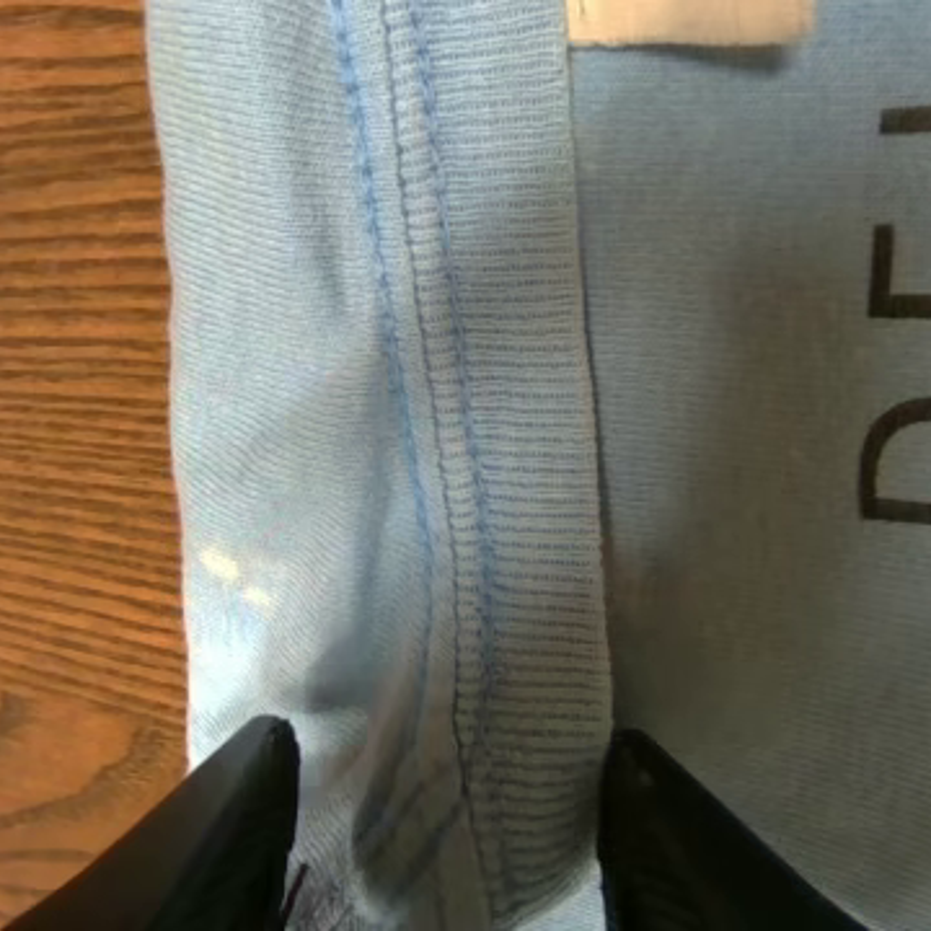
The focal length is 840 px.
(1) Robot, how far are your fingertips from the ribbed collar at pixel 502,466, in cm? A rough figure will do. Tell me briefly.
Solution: Approximately 3 centimetres.
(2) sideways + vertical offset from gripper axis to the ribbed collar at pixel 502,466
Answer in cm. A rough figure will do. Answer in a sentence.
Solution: Move 1 centimetre right and 3 centimetres up.
